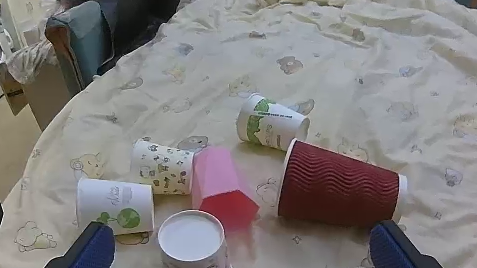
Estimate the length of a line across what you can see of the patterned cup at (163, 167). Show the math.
Real span ≈ 5.8 cm
Endpoints: (158, 194), (167, 146)
Span in pixels = √((167 − 158)² + (194 − 146)²) = 49 px
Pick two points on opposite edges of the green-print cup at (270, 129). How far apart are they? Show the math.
Real span ≈ 5.9 cm
Endpoints: (265, 146), (279, 104)
Span in pixels = √((279 − 265)² + (146 − 104)²) = 44 px
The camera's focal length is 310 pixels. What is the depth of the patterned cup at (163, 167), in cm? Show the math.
Distance = focal length × real span ÷ span in pixels = 310 × 5.8 ÷ 49 = 36.7 cm
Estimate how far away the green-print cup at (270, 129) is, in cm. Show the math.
Distance = focal length × real span ÷ span in pixels = 310 × 5.9 ÷ 44 = 41.6 cm
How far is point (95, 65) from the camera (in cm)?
70.3
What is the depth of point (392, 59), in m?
0.601
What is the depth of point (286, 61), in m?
0.643
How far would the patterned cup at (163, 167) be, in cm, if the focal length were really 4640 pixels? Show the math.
Distance = focal length × real span ÷ span in pixels = 4640 × 5.8 ÷ 49 = 549.2 cm
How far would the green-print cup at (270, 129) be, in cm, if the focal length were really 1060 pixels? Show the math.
Distance = focal length × real span ÷ span in pixels = 1060 × 5.9 ÷ 44 = 142.1 cm
